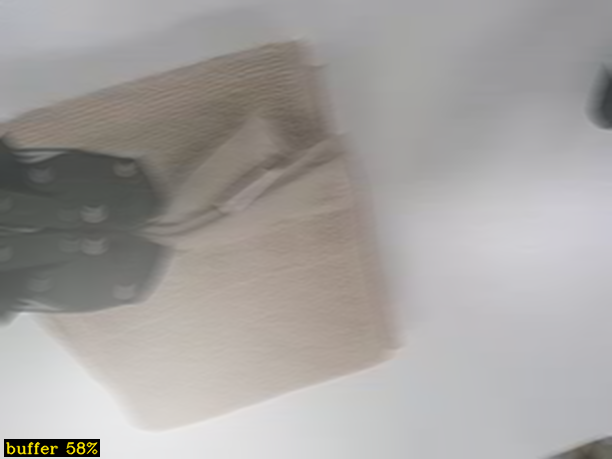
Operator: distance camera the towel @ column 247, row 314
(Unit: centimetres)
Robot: 24.3
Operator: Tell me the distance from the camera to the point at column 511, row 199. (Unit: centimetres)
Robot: 27.9
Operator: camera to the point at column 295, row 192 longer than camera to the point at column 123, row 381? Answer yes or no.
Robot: no
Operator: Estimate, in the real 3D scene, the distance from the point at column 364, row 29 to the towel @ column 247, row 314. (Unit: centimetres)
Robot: 17.0
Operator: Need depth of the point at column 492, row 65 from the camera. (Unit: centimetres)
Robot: 23.6
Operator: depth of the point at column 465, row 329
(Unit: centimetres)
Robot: 32.7
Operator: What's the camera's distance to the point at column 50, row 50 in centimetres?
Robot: 19.9
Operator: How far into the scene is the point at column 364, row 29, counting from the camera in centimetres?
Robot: 21.7
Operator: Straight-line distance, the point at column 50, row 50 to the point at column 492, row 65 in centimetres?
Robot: 23.3
